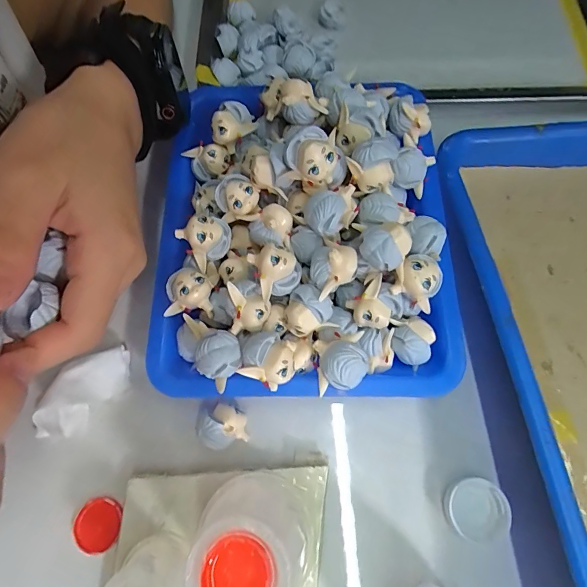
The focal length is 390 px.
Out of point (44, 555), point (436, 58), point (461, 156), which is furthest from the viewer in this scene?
point (436, 58)

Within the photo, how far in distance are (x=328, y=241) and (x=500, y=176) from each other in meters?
0.151

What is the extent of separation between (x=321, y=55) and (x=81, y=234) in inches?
9.38

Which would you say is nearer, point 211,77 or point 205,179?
point 205,179

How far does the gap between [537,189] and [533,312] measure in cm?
9.5

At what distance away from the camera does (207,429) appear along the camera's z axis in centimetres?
20.1

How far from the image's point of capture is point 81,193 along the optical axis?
0.150 m

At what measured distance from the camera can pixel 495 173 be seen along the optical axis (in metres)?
0.271

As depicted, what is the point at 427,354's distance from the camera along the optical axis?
21.4 cm

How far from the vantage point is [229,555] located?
0.473 feet

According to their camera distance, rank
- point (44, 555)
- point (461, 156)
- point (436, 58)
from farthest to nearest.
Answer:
point (436, 58), point (461, 156), point (44, 555)

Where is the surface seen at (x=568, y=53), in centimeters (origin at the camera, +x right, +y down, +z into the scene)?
(21.7, -18.9, 30.4)

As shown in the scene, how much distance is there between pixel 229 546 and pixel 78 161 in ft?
0.525

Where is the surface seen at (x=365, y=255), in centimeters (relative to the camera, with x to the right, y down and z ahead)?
(3.7, -2.0, 19.7)

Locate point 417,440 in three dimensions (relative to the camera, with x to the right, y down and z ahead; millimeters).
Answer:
(70, 83, 217)

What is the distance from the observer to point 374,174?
20.2cm

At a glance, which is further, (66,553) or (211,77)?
(211,77)

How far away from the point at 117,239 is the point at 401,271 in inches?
5.22

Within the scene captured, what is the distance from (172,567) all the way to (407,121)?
281 mm

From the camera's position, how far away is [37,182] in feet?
0.464

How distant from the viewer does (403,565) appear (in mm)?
199

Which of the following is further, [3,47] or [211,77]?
[211,77]

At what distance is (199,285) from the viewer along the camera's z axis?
0.209 metres
